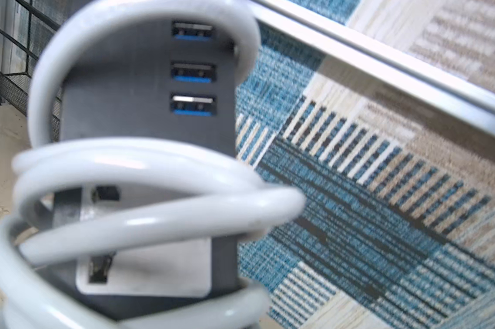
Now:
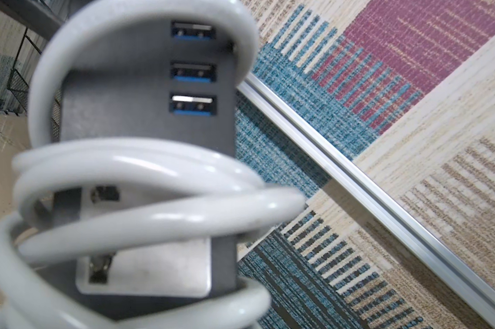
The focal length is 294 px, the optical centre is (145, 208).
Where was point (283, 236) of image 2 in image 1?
[287, 140]
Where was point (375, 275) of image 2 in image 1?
[397, 150]
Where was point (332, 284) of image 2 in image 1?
[350, 176]
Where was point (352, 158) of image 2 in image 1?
[345, 22]
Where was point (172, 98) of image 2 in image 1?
moved
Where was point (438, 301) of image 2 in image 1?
[479, 155]
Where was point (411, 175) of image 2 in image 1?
[418, 16]
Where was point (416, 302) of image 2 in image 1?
[452, 166]
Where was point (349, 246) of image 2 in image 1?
[361, 127]
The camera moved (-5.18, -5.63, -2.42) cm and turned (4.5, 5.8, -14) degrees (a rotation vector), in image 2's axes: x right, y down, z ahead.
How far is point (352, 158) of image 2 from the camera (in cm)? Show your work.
Match in image 1: (345, 22)
Lens distortion: small, but non-square pixels can throw off triangulation
Depth by eye ≈ 43.3 cm
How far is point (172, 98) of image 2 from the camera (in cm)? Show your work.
Match in image 1: it moved, so can't triangulate
Depth by eye ≈ 8.4 cm
